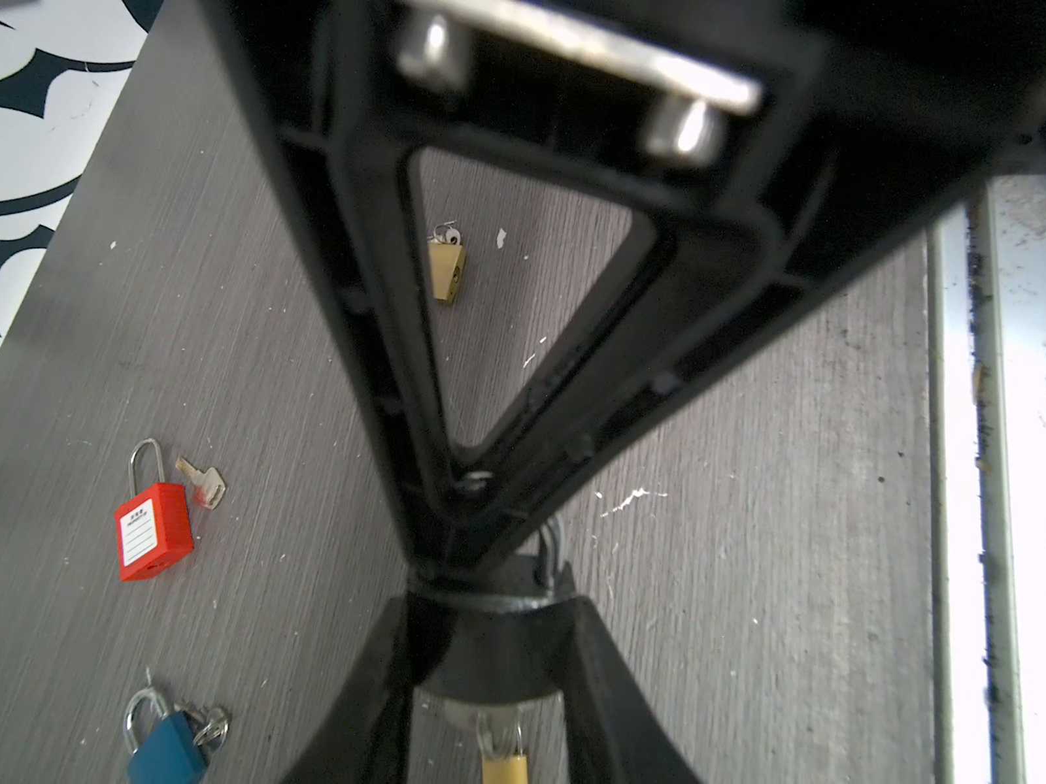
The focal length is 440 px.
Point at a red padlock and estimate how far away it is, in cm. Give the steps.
Position in the image: (152, 521)
Endpoints: (116, 511), (186, 506)
Span in the image = sqrt((186 - 116)^2 + (511 - 506)^2) = 70 px
True span ≈ 4.5 cm
Distance = focal length * true span / span in the image = 440 * 4.5 / 70 = 28.3 cm
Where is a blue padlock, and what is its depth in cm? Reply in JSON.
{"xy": [178, 758], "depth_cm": 23.7}
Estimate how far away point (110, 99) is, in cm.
52.7
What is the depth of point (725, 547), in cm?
19.6
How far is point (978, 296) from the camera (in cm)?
19.2
